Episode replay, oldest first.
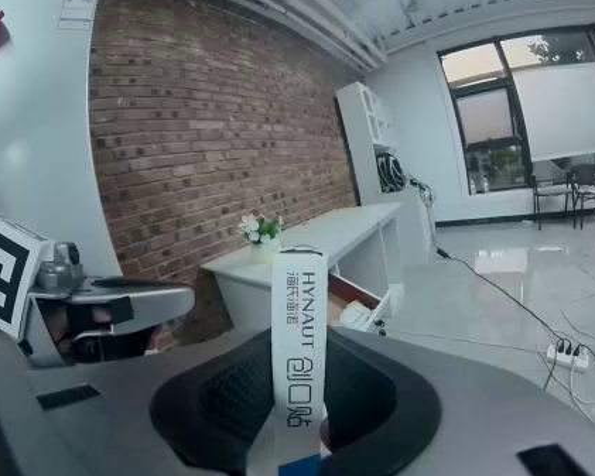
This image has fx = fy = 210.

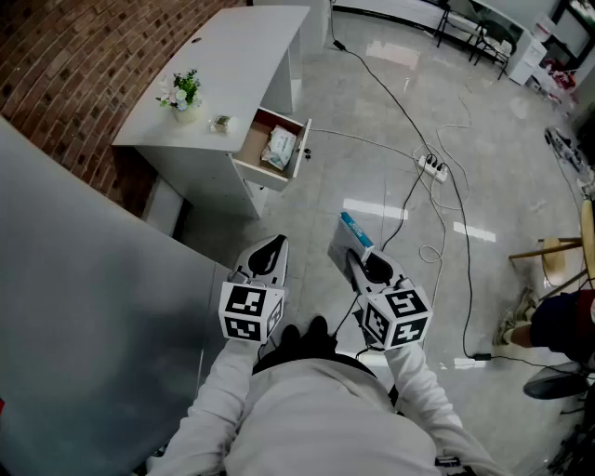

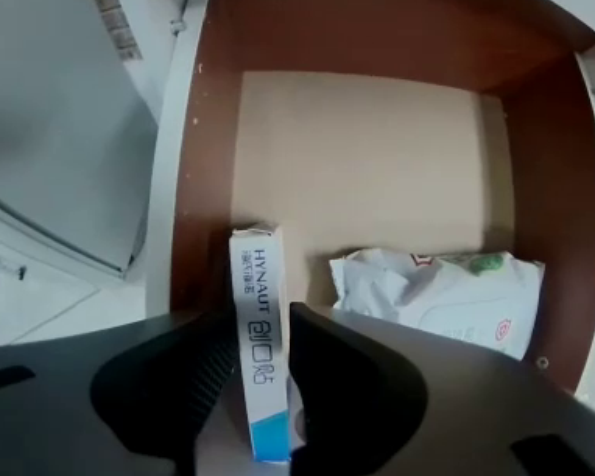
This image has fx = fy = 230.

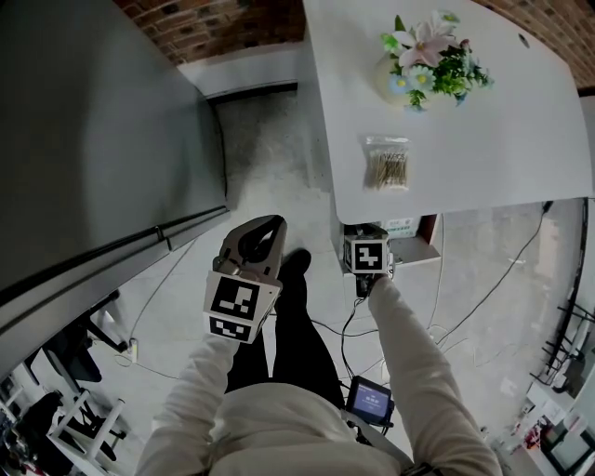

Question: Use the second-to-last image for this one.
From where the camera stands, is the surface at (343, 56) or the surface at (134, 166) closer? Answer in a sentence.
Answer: Measured from the camera, the closer of the surface at (343, 56) and the surface at (134, 166) is the surface at (343, 56).

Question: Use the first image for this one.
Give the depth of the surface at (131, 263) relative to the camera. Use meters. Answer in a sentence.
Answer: Relative to the camera, the surface at (131, 263) sits at a depth of 0.8 metres.

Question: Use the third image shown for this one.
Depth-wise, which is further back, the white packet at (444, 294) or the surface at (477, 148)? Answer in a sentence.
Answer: Checking the white packet at (444, 294) against the surface at (477, 148), the farther from the camera turns out to be the surface at (477, 148).

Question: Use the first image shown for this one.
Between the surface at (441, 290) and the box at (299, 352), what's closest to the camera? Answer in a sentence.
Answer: Checking the surface at (441, 290) against the box at (299, 352), the one with less depth is the box at (299, 352).

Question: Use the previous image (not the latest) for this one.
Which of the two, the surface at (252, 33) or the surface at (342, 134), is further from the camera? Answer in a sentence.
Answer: Between the surface at (252, 33) and the surface at (342, 134), the object deeper in the scene is the surface at (342, 134).

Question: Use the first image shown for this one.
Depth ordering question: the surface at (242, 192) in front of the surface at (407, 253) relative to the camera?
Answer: yes

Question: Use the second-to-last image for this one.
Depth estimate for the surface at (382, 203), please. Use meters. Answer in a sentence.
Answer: The surface at (382, 203) lies at roughly 0.2 metres from the camera.

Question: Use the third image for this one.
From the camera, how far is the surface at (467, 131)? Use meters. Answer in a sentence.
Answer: The camera is separated from the surface at (467, 131) by 0.2 metres.

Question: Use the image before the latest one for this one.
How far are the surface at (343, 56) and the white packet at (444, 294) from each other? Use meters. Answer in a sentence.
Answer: The Euclidean distance from the surface at (343, 56) to the white packet at (444, 294) measures 0.2 metres.

